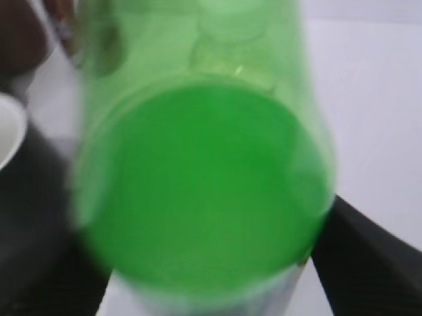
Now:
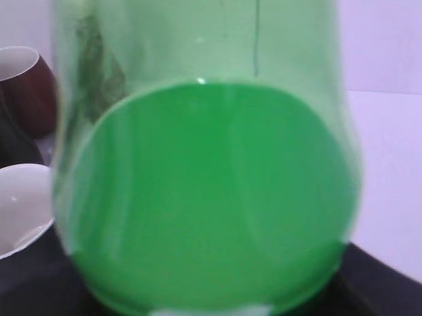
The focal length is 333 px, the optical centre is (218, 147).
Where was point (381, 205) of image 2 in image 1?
[404, 144]
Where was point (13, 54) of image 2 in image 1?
out of view
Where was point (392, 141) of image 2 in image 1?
[418, 71]
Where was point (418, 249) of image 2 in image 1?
out of view
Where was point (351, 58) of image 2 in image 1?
out of view
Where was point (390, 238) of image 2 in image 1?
[415, 181]
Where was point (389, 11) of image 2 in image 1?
out of view
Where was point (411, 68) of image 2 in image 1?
out of view
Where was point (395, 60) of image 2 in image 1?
out of view
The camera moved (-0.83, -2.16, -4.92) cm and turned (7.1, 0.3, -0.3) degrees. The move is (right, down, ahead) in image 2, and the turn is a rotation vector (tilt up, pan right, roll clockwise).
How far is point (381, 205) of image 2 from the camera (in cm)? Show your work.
In image 1: (404, 144)
Lens distortion: small
With the camera's turn undone = (404, 144) rotated by (-7.1, -0.3, 0.3) degrees = (403, 186)
Shift in x = 403 - 381 = 22 px
Pixels from centre = 403 - 218 = 185 px
Depth = (focal length * move right - pixels from centre * move ahead) / shift = (333 * (-0.83) - 185 * (-4.92)) / 22 = (-276.39 - (-910.2)) / 22 = 633.81 / 22 = 28.8 cm
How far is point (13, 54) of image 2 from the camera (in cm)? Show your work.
In image 1: out of view, so can't triangulate
Depth: about 39.3 cm
